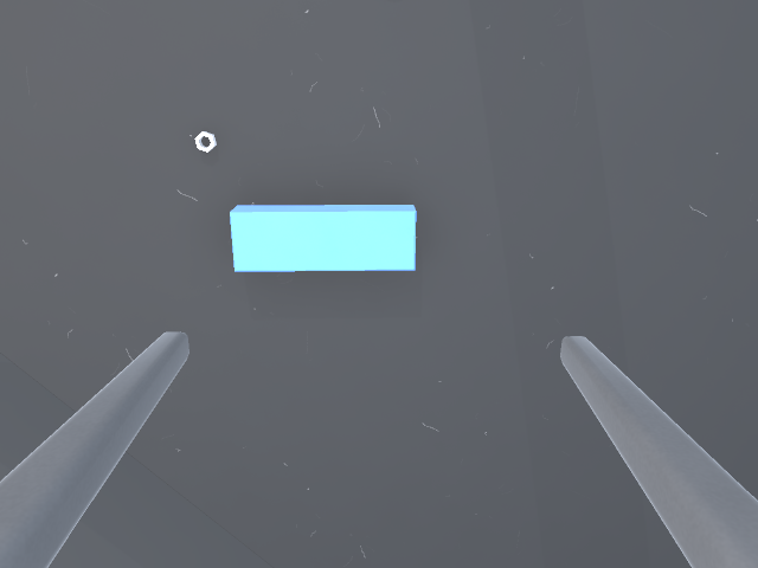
Say whether the nut at column 200, row 144 is less than 14 cm from the pincer tips.
Answer: no
Is my end effector aligned on the block at column 323, row 238 inside 2 cm?
Answer: no
How far laterally do the gripper fingers have to travel to be aligned with the point at column 468, row 479? Round it.
Answer: right: 6 cm
